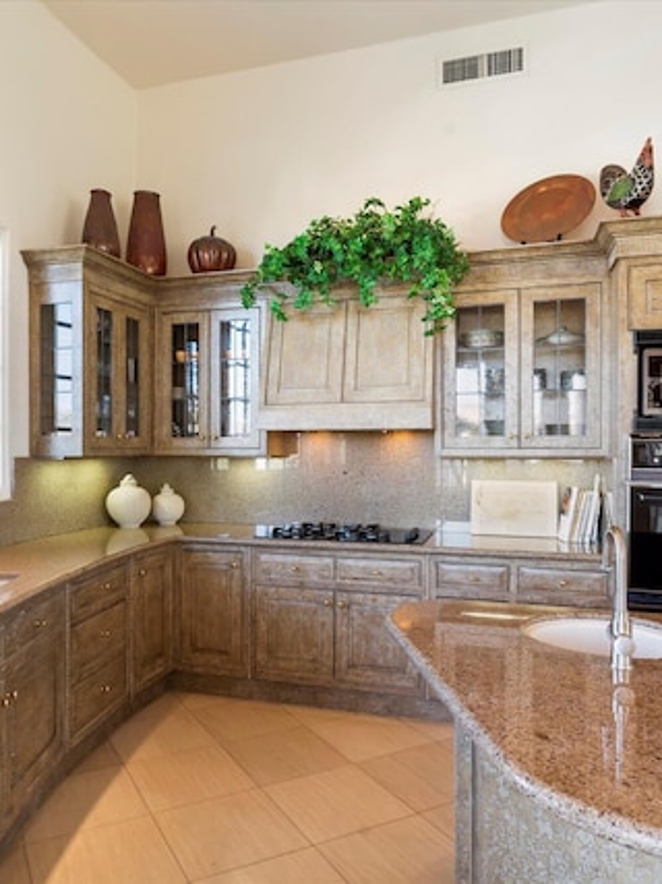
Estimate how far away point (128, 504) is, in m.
4.062
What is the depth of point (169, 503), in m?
4.227
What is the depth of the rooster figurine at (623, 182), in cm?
323.4
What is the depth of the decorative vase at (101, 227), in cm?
378.1
